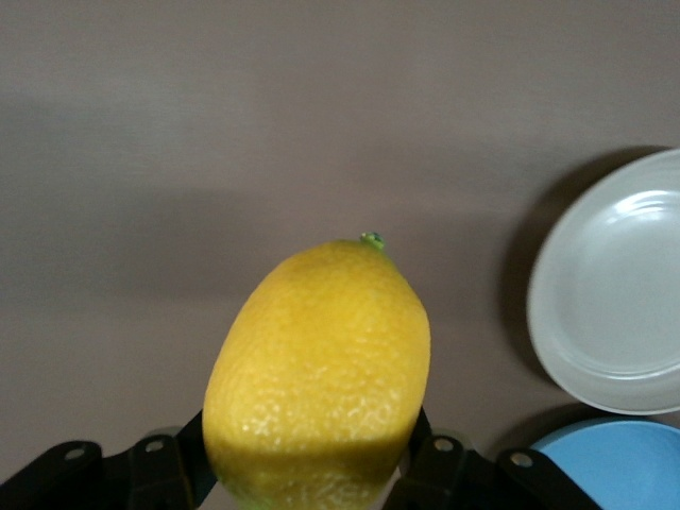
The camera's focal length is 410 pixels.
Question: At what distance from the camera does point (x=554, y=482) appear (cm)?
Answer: 10 centimeters

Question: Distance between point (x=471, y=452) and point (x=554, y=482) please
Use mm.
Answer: 22 millimeters

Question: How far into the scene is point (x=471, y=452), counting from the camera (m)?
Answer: 0.11 meters

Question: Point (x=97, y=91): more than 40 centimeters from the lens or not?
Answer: no

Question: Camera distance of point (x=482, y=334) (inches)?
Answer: 12 inches

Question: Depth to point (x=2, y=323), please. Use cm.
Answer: 31 centimeters

